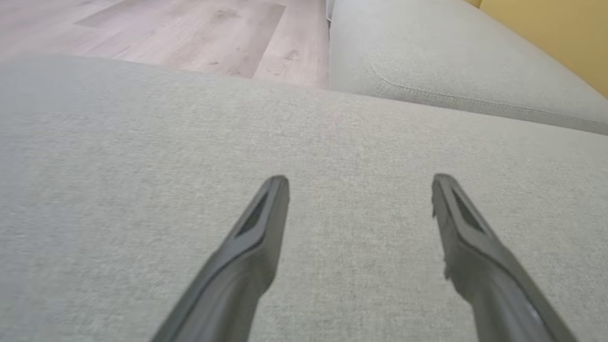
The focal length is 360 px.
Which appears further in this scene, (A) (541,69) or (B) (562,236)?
(A) (541,69)

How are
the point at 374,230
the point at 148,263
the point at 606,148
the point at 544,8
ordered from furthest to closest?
the point at 544,8 > the point at 606,148 > the point at 374,230 > the point at 148,263

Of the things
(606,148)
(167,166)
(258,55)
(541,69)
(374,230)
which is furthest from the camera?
(258,55)

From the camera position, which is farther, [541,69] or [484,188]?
[541,69]

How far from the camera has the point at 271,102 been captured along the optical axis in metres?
0.367

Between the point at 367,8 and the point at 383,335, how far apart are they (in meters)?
0.934

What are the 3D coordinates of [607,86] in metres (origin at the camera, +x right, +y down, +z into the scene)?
(0.681, -0.190, 0.705)

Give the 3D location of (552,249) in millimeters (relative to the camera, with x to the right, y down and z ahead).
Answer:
(172, 55, 229)

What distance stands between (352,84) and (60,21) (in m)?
1.370

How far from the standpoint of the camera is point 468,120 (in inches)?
15.57

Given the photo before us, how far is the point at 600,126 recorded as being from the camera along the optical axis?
0.579 m

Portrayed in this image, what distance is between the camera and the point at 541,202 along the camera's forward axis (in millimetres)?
267

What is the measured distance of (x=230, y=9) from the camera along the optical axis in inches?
76.34

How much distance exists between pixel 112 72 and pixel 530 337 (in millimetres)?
432

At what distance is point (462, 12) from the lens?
1.020 m

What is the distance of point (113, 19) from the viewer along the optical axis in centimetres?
156.9

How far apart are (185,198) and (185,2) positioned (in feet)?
6.534

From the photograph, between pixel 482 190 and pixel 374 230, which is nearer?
pixel 374 230

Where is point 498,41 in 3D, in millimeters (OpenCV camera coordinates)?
(453, -304, 775)

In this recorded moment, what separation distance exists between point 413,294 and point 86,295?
0.164 meters

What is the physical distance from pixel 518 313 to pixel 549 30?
119.1 cm

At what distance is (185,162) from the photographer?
0.882 ft

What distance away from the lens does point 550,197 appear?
27.3cm
